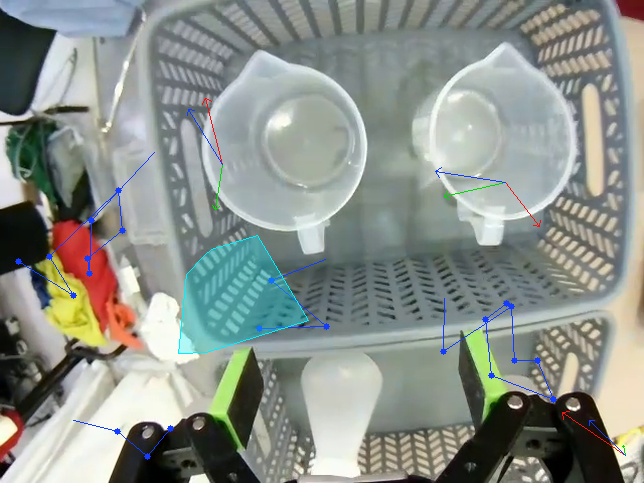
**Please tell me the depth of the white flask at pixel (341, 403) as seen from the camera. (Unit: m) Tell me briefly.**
Looks like 0.303m.

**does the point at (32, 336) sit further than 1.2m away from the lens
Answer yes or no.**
yes

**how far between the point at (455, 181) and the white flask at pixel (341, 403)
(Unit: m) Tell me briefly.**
Somewhere around 0.216m.

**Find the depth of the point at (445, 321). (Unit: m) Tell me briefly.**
It's roughly 0.217m from the lens.

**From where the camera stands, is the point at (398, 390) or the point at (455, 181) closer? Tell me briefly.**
The point at (455, 181) is nearer the lens.

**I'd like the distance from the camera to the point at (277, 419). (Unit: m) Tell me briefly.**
The depth is 0.358m.

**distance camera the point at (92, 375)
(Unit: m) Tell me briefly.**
1.444m.

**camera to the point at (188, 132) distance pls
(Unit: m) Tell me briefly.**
Somewhere near 0.233m.

